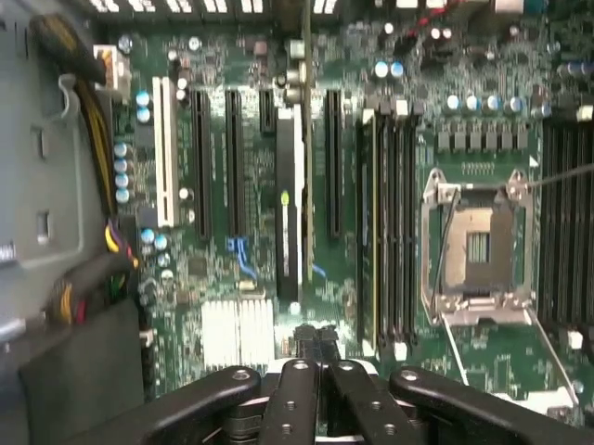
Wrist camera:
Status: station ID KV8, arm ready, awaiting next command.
Prompt: Less than 12 cm from the camera: is that where the green circuit board near column 482, row 102 is? Return JSON.
Response: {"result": false}

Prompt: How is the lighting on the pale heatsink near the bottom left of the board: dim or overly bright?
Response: Overly bright

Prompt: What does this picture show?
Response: A black robotic gripper is positioned over a green computer motherboard with expansion slots, memory slots and a CPU socket, inside a grey case.

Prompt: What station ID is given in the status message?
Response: KV8

